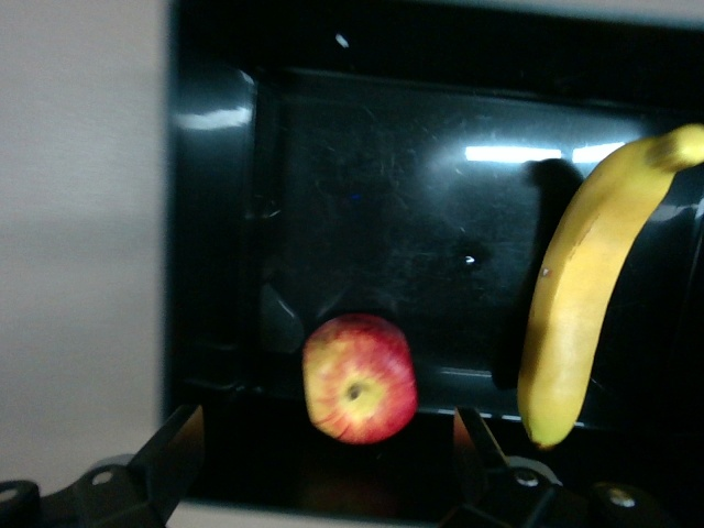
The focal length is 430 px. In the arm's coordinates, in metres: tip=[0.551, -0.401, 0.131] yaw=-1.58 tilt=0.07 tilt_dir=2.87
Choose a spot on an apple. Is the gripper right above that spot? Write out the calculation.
Apple: at (359, 377)
Going straight down, the gripper lands at: (338, 368)
Error right in the picture ~ 0.011 m
Error up in the picture ~ -0.005 m
Picture right, in the arm's axes = (cos(yaw), sin(yaw)) = (cos(-1.58), sin(-1.58)) = (-0.009, -1.000)
Picture up, in the arm's axes = (-sin(yaw), cos(yaw)) = (1.000, -0.009)
Move = error right * picture right + error up * picture up = 0.011 * (-0.009, -1.000) + (-0.005) * (1.000, -0.009) = (-0.005, -0.011) m
Goal = tip + move = (0.551, -0.401) + (-0.005, -0.011) = (0.546, -0.412) m
Distance to move = sqrt((-0.005)**2 + (-0.011)**2) = 0.012 m
Lined up (within 0.02 m)? 0.012 < 0.02, so yes
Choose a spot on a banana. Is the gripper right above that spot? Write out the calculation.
Banana: at (583, 298)
Going straight down, the gripper lands at: (338, 368)
Error right in the picture ~ 0.143 m
Error up in the picture ~ 0.028 m
Picture right, in the arm's axes = (cos(yaw), sin(yaw)) = (cos(-1.58), sin(-1.58)) = (-0.009, -1.000)
Picture up, in the arm's axes = (-sin(yaw), cos(yaw)) = (1.000, -0.009)
Move = error right * picture right + error up * picture up = 0.143 * (-0.009, -1.000) + 0.028 * (1.000, -0.009) = (0.027, -0.143) m
Goal = tip + move = (0.551, -0.401) + (0.027, -0.143) = (0.578, -0.544) m
Distance to move = sqrt(0.027**2 + (-0.143)**2) = 0.146 m
Lined up (within 0.02 m)? 0.146 >= 0.02, so no
